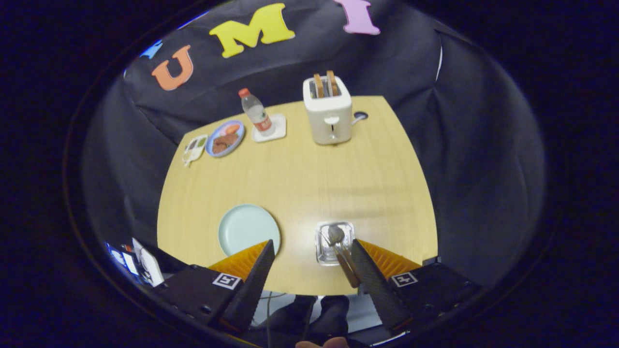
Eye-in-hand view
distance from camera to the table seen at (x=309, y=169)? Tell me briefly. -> Around 44.5cm.
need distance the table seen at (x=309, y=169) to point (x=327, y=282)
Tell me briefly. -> roughly 35.3cm
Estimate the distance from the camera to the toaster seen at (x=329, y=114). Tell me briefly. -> Somewhere near 34.2cm.
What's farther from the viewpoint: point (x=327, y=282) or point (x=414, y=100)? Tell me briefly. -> Farther: point (x=414, y=100)
